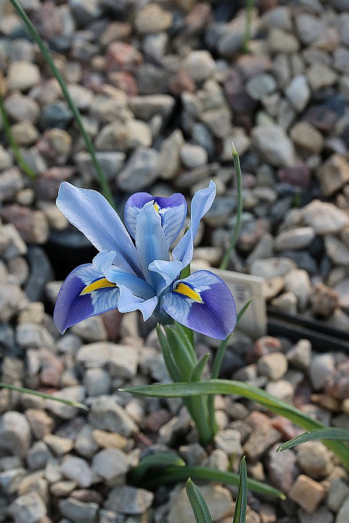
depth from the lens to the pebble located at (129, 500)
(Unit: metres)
0.315

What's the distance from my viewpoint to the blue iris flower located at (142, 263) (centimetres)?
27.8

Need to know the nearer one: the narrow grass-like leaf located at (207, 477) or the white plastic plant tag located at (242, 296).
narrow grass-like leaf

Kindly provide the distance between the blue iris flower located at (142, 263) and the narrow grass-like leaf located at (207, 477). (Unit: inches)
3.1

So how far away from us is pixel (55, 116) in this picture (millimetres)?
432

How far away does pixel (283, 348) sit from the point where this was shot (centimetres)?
36.9

